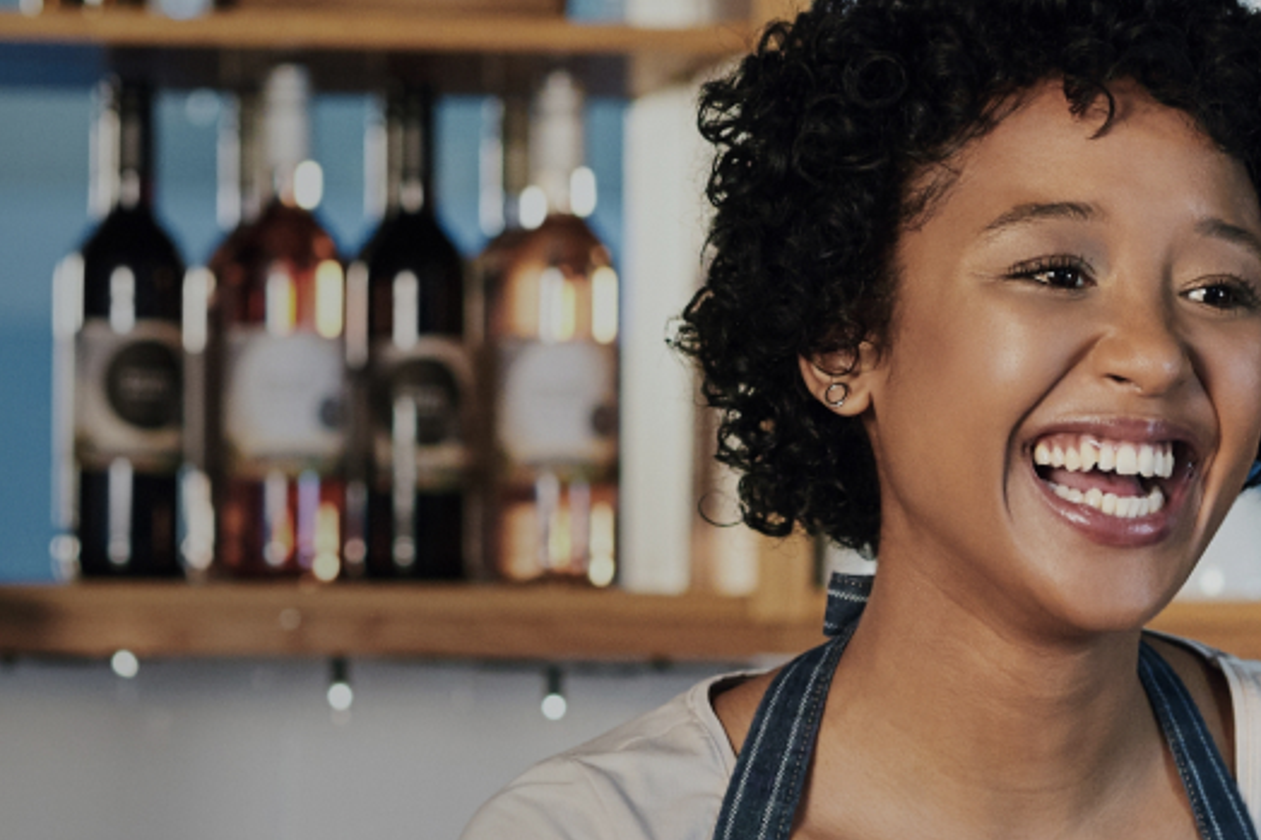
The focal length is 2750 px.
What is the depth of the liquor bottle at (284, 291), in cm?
197.1
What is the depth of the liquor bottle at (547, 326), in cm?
198.1
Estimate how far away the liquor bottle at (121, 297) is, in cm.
197.9
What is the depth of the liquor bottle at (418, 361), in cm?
199.2
